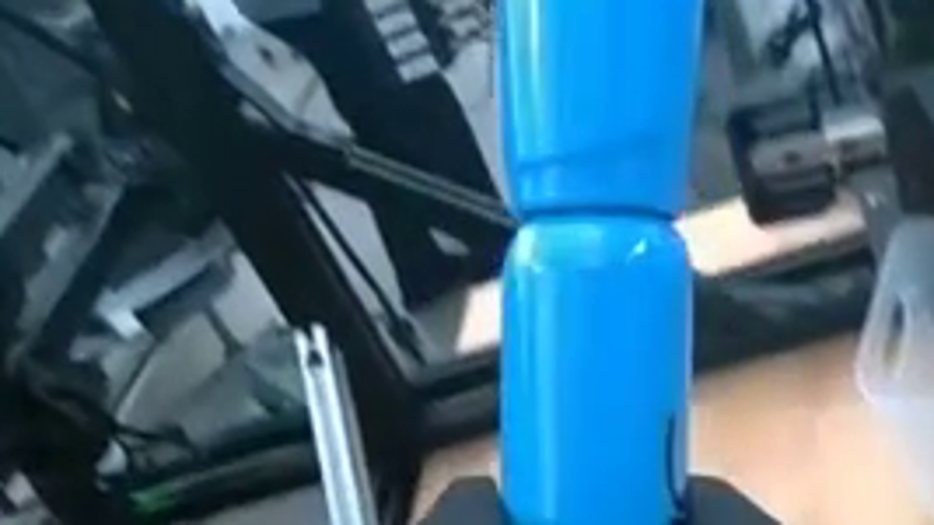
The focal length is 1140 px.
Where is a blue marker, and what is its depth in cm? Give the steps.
Pixel: (578, 330)
Edges: (503, 436), (685, 438)
Size in pixels = √((685 - 503)² + (438 - 436)²) = 182 px
True size ≈ 1.5 cm
Distance from the camera = focal length · true size / size in pixels = 1140 · 1.5 / 182 = 9.4 cm
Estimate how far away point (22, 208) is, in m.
1.11
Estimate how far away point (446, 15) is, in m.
2.04
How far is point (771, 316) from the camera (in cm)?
62.0
